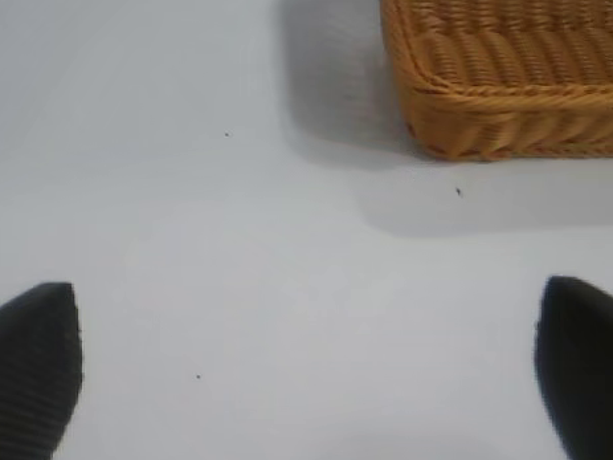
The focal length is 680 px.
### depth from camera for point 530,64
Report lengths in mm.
Around 522 mm.

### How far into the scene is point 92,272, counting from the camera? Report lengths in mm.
It's 417 mm away.

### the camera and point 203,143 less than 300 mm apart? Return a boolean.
false

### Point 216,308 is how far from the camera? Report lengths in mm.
It's about 406 mm away.

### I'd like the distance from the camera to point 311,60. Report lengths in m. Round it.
It's roughly 0.54 m from the lens.

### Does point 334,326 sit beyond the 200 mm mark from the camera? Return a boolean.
true

